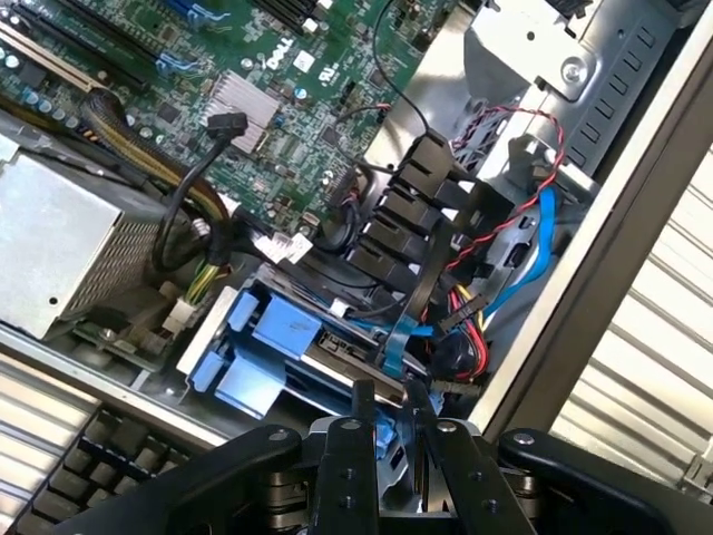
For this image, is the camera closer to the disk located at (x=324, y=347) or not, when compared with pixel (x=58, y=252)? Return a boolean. false
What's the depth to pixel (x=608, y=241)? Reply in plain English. The depth of pixel (x=608, y=241) is 22.1 centimetres.
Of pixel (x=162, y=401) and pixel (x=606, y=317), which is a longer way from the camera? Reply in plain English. In this photo, of pixel (x=162, y=401) and pixel (x=606, y=317), the more distant one is pixel (x=606, y=317).
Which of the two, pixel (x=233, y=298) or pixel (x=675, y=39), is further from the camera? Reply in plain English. Of pixel (x=233, y=298) and pixel (x=675, y=39), the one sitting further away is pixel (x=675, y=39).
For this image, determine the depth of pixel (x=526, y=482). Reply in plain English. The depth of pixel (x=526, y=482) is 9.9 centimetres.
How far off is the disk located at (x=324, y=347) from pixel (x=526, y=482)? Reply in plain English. A straight line from pixel (x=526, y=482) to the disk located at (x=324, y=347) would be 13.0 centimetres long.
